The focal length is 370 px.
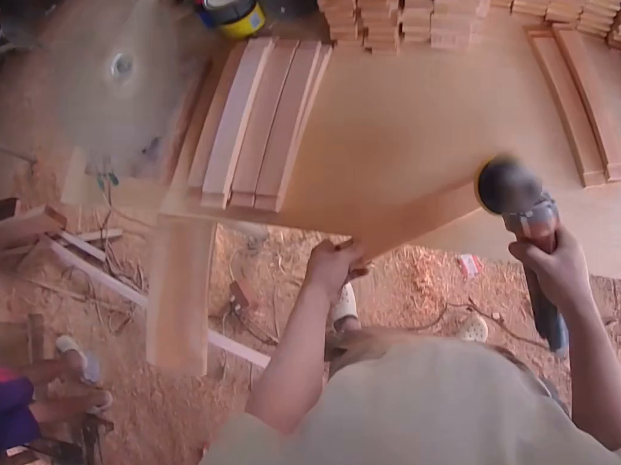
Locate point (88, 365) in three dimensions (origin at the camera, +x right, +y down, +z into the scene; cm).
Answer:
(-115.9, 63.3, 154.4)

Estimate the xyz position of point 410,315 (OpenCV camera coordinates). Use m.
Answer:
(0.370, 0.308, 1.306)

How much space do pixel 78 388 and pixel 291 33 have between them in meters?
1.85

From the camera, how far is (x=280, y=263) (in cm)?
146.2

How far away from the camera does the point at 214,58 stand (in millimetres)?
765

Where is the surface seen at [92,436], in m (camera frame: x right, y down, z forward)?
(-1.121, 0.947, 1.370)

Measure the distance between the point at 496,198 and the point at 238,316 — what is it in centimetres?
120.0

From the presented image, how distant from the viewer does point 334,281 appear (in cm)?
55.4

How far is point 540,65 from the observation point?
1.925 ft

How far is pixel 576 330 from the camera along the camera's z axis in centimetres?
35.1

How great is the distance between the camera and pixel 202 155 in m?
0.67

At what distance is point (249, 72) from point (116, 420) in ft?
5.45

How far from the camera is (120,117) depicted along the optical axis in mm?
646

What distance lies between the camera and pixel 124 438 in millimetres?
1424

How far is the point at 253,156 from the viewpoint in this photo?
657 mm

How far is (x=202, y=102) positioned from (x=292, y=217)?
1.184 ft

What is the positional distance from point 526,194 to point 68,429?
6.793 ft

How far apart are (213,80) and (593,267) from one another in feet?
2.88
